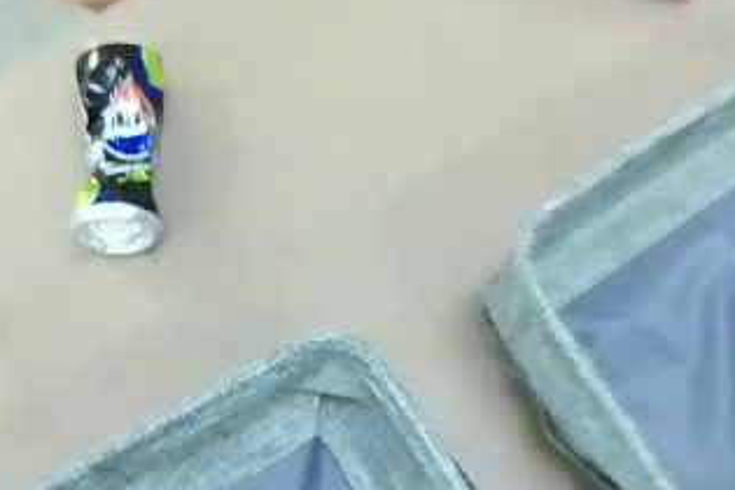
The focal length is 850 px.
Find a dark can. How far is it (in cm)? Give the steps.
Location: (115, 150)
Endpoints: (116, 255), (120, 43)
Size in pixels = sqrt((120 - 116)**2 + (255 - 43)**2) = 212 px
Actual size ~ 12.0 cm
Depth = focal length * actual size / size in pixels = 850 * 12.0 / 212 = 48.1 cm
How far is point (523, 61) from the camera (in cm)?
47.1
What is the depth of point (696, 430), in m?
0.413
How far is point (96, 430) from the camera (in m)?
0.454
